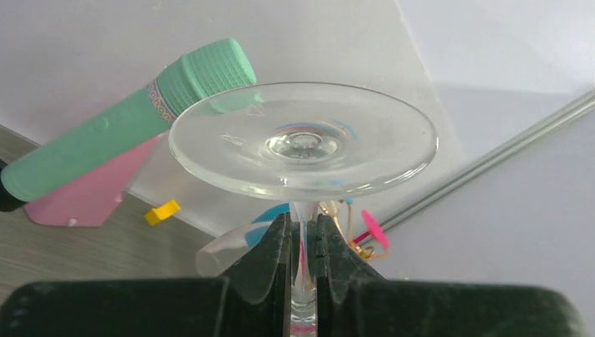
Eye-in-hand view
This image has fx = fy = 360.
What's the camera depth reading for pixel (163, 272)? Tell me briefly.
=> Measured from the camera, pixel (163, 272) is 0.634m away.
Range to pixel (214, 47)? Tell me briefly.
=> Pixel (214, 47) appears at a camera distance of 0.247m.
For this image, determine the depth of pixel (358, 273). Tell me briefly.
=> The distance between the lens and pixel (358, 273) is 0.086m.
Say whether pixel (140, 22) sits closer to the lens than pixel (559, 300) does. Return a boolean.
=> false
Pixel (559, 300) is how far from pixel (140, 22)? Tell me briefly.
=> The distance of pixel (140, 22) from pixel (559, 300) is about 0.582m.
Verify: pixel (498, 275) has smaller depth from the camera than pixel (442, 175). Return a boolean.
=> true
